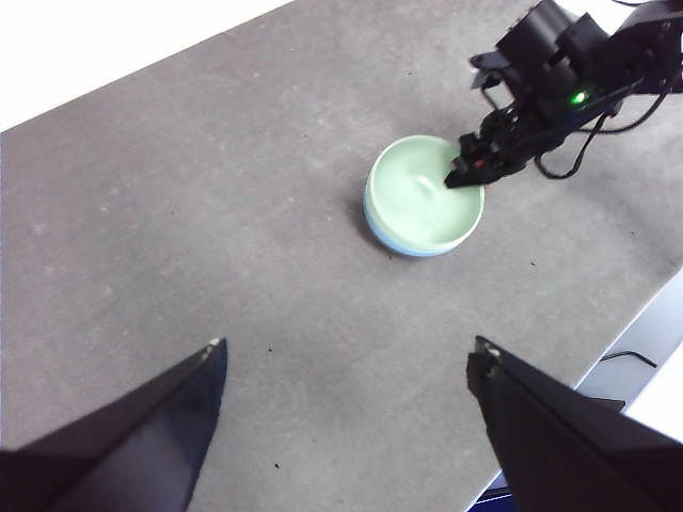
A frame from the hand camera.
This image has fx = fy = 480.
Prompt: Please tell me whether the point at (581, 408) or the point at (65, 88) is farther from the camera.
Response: Probably the point at (65, 88).

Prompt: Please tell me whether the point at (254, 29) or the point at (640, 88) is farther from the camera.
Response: Probably the point at (254, 29).

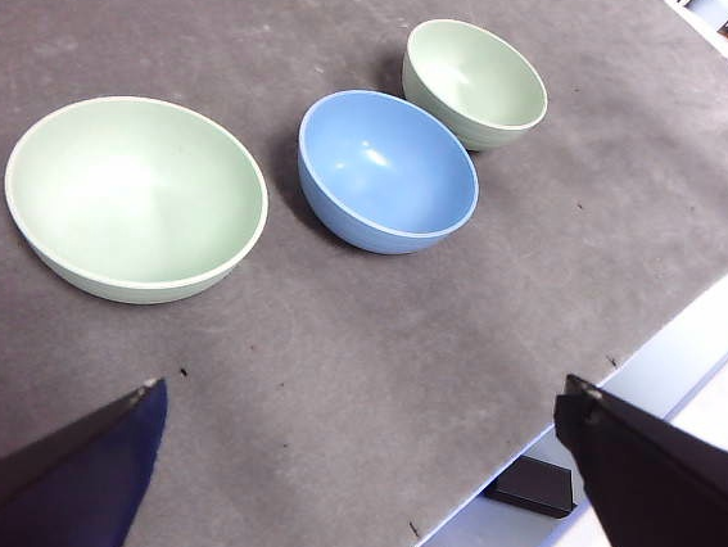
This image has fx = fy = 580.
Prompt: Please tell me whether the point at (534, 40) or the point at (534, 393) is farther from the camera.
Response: Probably the point at (534, 40).

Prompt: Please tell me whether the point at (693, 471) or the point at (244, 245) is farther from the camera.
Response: Probably the point at (244, 245).

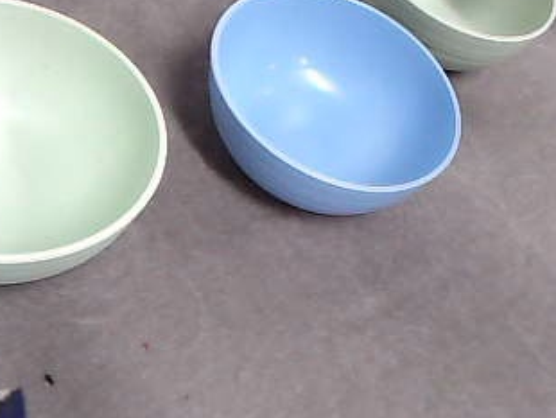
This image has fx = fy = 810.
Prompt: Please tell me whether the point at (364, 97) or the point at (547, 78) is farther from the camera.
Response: Probably the point at (547, 78).

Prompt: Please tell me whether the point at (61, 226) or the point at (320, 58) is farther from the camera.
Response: Probably the point at (320, 58).

